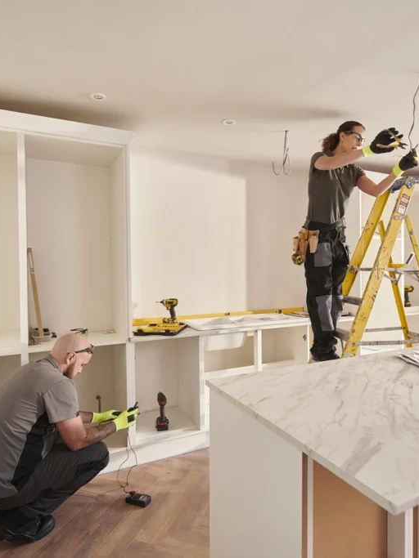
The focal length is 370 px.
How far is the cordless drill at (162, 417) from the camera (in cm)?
272.1
